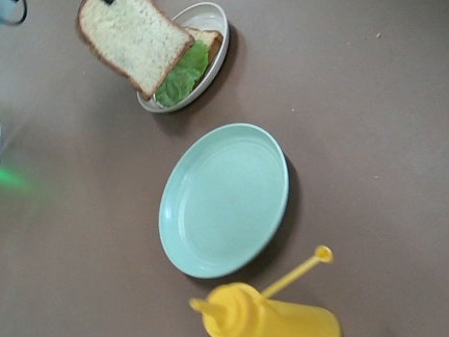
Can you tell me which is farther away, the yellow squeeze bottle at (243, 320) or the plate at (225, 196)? The plate.
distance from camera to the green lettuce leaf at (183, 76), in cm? 60.2 centimeters.
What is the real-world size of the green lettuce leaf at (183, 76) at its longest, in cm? 10.8 centimeters.
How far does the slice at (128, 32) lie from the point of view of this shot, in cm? 58.9 centimeters.
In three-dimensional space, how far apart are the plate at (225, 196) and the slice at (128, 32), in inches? 11.5 inches.
